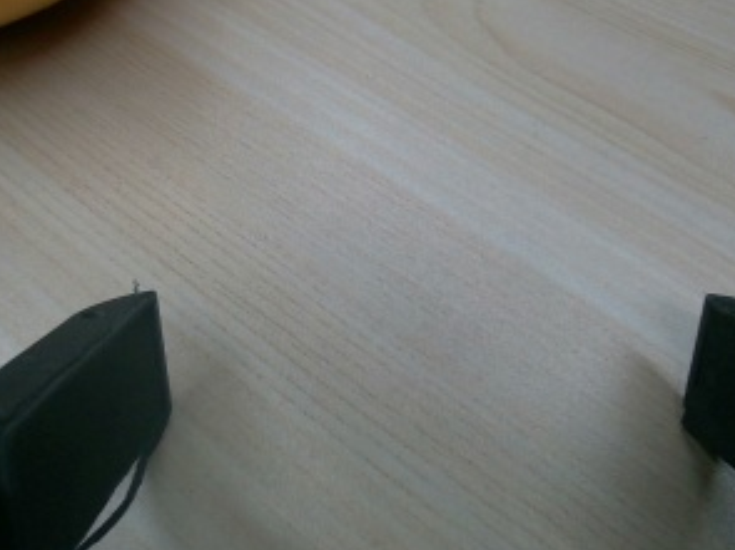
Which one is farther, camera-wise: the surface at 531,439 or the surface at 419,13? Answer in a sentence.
That's the surface at 419,13.
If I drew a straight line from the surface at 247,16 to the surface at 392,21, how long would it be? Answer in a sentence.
It comes to 3.9 centimetres.
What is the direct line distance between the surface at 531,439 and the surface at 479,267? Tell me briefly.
~3.5 centimetres
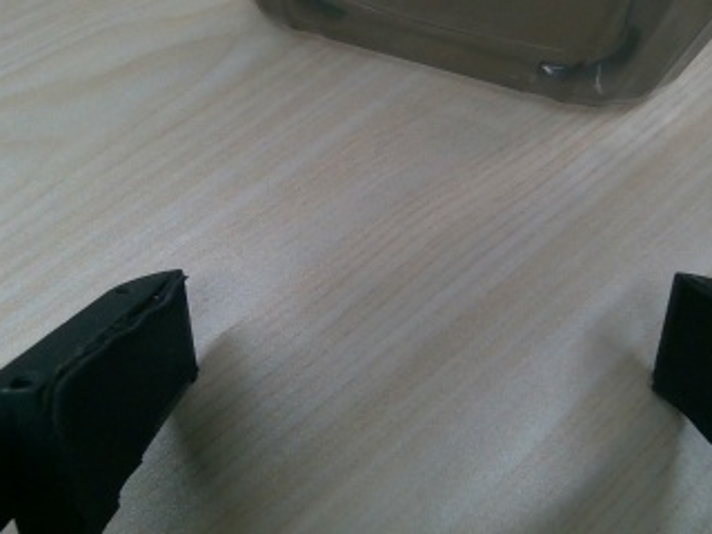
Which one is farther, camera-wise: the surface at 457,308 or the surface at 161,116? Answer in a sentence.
That's the surface at 161,116.
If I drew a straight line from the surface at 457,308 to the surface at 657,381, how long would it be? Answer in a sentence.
It comes to 4.3 centimetres.
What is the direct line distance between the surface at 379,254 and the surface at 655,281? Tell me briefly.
~6.3 centimetres
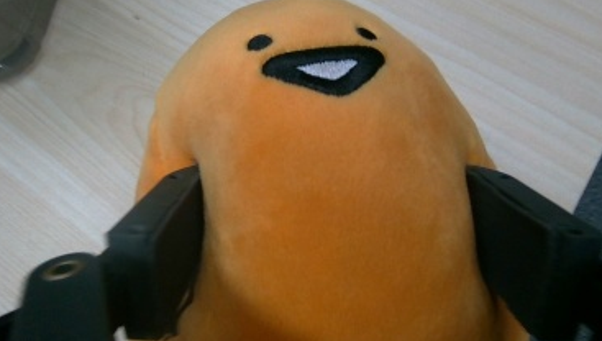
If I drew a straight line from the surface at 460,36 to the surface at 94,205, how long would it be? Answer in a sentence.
It comes to 21.1 centimetres.
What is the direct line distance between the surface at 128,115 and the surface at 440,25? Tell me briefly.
~17.7 centimetres
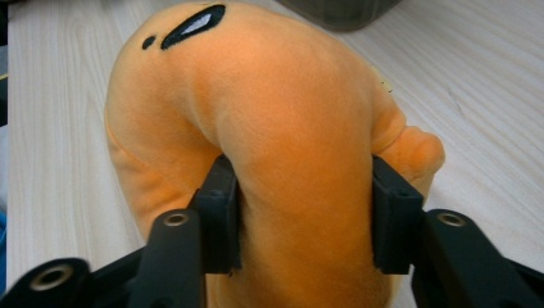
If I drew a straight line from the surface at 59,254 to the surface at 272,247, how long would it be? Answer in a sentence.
It comes to 16.2 centimetres.
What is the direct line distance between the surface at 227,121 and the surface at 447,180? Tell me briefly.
~14.2 centimetres
